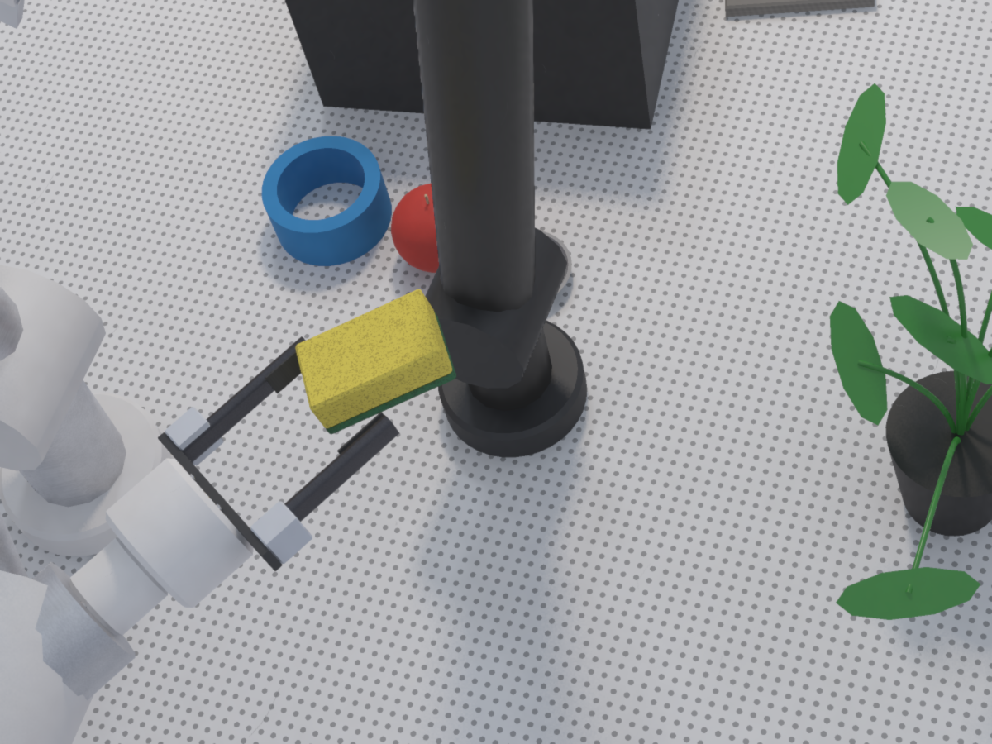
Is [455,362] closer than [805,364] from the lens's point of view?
Yes

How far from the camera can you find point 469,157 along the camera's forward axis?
103.6cm

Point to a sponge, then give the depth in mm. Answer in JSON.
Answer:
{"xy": [374, 362], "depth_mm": 1059}

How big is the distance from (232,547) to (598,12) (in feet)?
1.868

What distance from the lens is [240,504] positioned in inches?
52.96

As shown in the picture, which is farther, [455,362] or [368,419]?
[368,419]

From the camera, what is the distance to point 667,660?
1223mm

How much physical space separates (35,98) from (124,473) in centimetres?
45.8

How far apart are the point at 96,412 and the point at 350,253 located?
0.889 ft

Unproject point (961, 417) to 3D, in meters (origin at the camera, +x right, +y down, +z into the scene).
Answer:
(0.315, 0.030, 1.160)

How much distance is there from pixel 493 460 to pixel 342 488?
12.0cm

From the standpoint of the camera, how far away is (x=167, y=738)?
1251mm

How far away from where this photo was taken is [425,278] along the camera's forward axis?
143.3cm

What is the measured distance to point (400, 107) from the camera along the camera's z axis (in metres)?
1.527

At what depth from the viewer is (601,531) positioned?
1.285 m

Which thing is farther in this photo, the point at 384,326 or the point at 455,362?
the point at 455,362

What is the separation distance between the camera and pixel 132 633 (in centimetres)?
130.0

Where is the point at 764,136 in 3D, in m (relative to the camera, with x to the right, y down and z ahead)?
(0.228, -0.200, 1.456)
